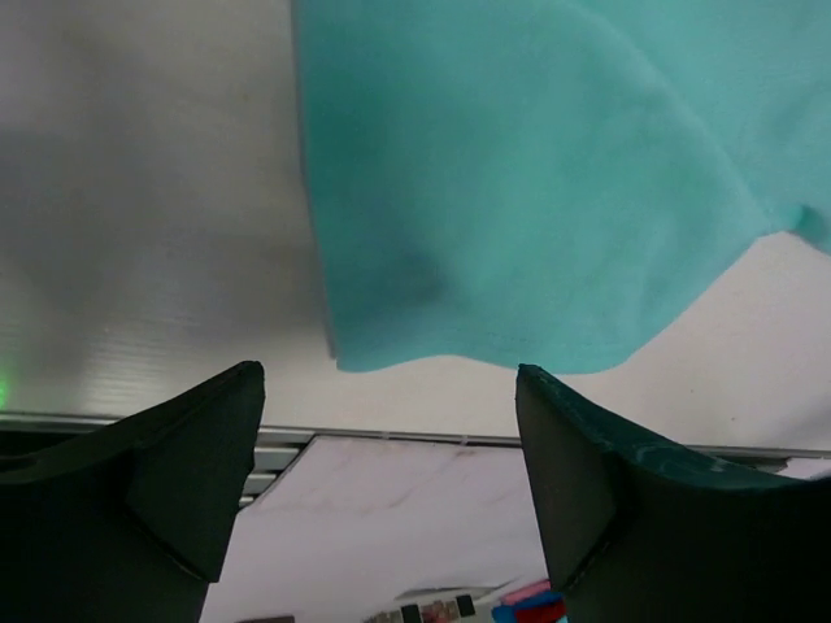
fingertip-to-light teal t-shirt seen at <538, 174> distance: 0.07 m
